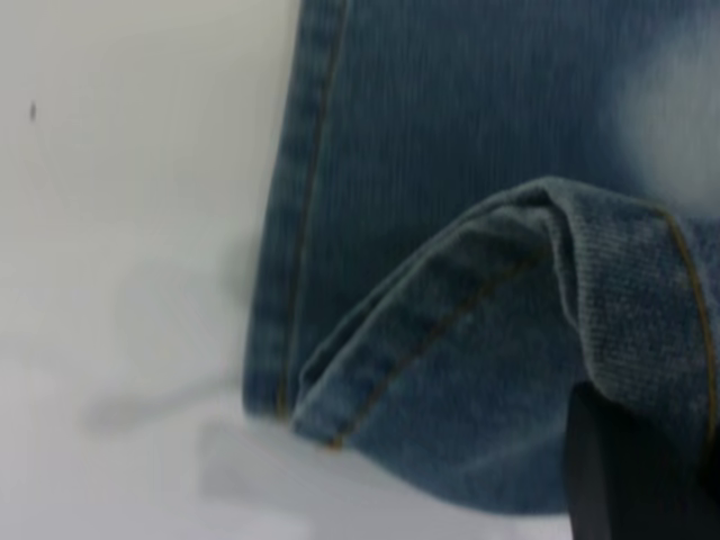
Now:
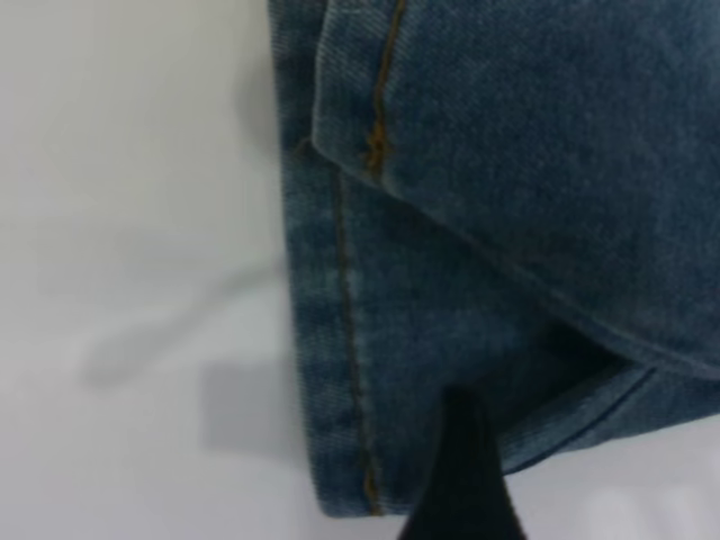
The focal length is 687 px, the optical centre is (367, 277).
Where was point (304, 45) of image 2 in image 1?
[358, 56]
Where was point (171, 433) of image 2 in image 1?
[218, 283]
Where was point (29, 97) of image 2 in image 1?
[177, 51]
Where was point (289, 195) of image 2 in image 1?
[331, 142]
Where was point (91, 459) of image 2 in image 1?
[159, 290]
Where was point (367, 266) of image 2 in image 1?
[374, 196]
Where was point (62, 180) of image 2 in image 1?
[185, 105]
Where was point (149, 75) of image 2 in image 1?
[256, 55]
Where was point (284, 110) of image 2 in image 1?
[338, 91]
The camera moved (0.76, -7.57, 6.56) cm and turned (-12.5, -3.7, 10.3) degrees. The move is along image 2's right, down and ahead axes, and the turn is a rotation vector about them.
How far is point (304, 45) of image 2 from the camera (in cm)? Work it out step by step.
In image 1: (358, 56)
Lens distortion: small
Corrected for the turn = (358, 56) rotated by (12.5, 3.7, -10.3) degrees = (346, -122)
Disparity in y = -122 - 45 = -167 px
Pixels from centre = -122 - 277 = -399 px
Depth = (focal length * move down - pixels from centre * move ahead) / disparity = (687 * (-7.57) - (-399) * 6.56) / (-167) = (-5200.59 - (-2617.44)) / (-167) = -2583.15 / (-167) = 15.5 cm
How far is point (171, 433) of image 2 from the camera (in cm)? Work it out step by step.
In image 1: (218, 283)
Lens distortion: small
Corrected for the turn = (218, 283) rotated by (12.5, 3.7, -10.3) degrees = (251, 156)
Disparity in y = 156 - 433 = -277 px
Pixels from centre = 156 - 277 = -121 px
Depth = (focal length * move down - pixels from centre * move ahead) / disparity = (687 * (-7.57) - (-121) * 6.56) / (-277) = (-5200.59 - (-793.76)) / (-277) = -4406.83 / (-277) = 15.9 cm
